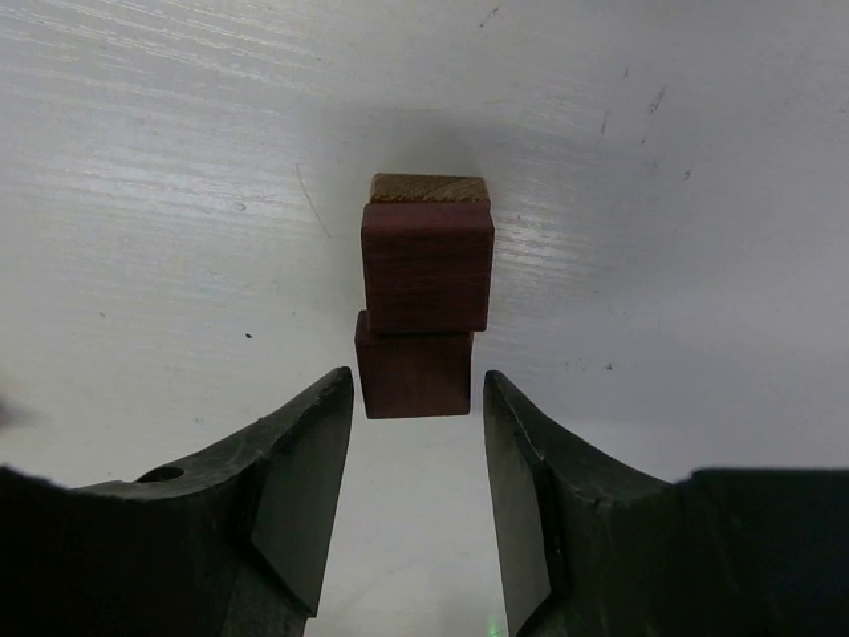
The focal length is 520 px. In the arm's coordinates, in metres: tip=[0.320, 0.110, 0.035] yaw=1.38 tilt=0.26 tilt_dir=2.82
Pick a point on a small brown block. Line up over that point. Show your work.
Small brown block: pixel (414, 374)
Where the gripper would land: (415, 381)
Gap right in the picture: about -0.001 m
Gap up in the picture: about 0.008 m
Picture right, in the arm's axes = (cos(yaw), sin(yaw)) = (cos(1.38), sin(1.38)) = (0.190, 0.982)
Picture up, in the arm's axes = (-sin(yaw), cos(yaw)) = (-0.982, 0.190)
Move = gap right * picture right + gap up * picture up = -0.001 * (0.190, 0.982) + 0.008 * (-0.982, 0.190) = (-0.008, 0.001) m
New position = tip + move = (0.320, 0.110) + (-0.008, 0.001) = (0.312, 0.111) m
Distance to move = sqrt((-0.008)^2 + 0.001^2) = 0.008 m
Lined up already (within 0.02 m)? 0.008 < 0.02, so yes
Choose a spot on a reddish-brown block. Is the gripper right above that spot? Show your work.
Reddish-brown block: pixel (429, 231)
Where the gripper would land: (415, 381)
Gap right in the picture: about 0.004 m
Gap up in the picture: about 0.051 m
Picture right, in the arm's axes = (cos(yaw), sin(yaw)) = (cos(1.38), sin(1.38)) = (0.190, 0.982)
Picture up, in the arm's axes = (-sin(yaw), cos(yaw)) = (-0.982, 0.190)
Move = gap right * picture right + gap up * picture up = 0.004 * (0.190, 0.982) + 0.051 * (-0.982, 0.190) = (-0.049, 0.014) m
New position = tip + move = (0.320, 0.110) + (-0.049, 0.014) = (0.271, 0.124) m
Distance to move = sqrt((-0.049)^2 + 0.014^2) = 0.051 m
Lined up (within 0.02 m)? 0.051 >= 0.02, so no
